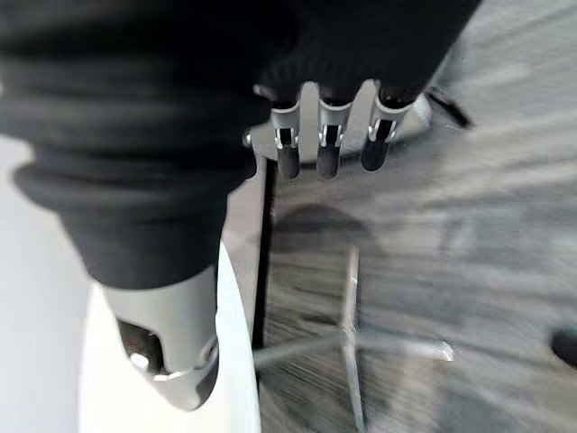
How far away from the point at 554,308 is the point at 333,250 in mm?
451

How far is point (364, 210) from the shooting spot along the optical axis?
2.436ft

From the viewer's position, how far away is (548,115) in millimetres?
504

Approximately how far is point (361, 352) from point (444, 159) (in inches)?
19.14

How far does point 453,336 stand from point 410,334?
0.275ft

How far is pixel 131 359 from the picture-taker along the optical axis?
76 millimetres

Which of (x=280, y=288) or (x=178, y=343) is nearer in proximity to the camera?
(x=178, y=343)

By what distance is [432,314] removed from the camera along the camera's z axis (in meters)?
0.61

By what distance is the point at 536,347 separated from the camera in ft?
1.58

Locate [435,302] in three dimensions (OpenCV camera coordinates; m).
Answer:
(0.338, 0.154, 0.604)

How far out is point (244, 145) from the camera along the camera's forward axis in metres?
0.07

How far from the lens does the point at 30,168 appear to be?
0.05 metres

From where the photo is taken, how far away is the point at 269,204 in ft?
3.34

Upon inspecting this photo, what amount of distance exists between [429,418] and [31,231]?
36.68 inches

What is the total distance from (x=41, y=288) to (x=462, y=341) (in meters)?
0.89

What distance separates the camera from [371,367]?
2.238ft

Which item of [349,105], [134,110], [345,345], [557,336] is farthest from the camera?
[345,345]

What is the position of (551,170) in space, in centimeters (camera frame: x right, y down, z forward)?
(48.1, -10.2, 49.6)

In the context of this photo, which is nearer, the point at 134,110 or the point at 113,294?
the point at 134,110

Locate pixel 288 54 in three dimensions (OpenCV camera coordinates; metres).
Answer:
(0.003, -0.037, 0.060)

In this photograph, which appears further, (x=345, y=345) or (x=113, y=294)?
(x=345, y=345)

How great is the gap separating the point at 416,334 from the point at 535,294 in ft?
0.74

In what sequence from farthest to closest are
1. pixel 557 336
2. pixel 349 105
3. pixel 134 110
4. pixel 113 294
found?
pixel 557 336
pixel 349 105
pixel 113 294
pixel 134 110
